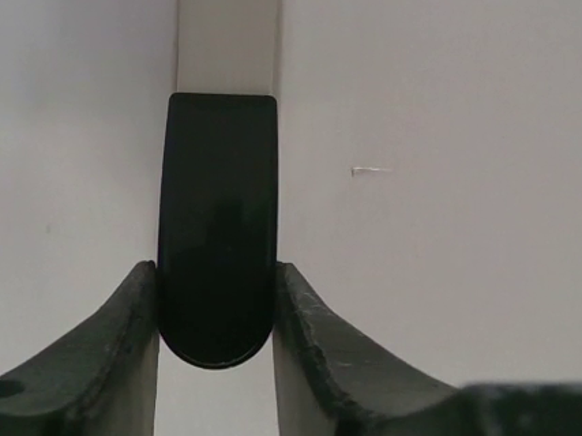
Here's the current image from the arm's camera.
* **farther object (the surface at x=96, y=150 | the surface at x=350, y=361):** surface at x=96, y=150
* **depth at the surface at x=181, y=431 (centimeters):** 20.8
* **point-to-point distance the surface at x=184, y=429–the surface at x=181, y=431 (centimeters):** 0.1
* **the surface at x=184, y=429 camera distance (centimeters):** 20.8
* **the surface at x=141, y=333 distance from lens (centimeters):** 9.7
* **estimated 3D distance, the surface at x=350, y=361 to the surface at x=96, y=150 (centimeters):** 13.3
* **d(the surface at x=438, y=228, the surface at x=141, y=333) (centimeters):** 13.0
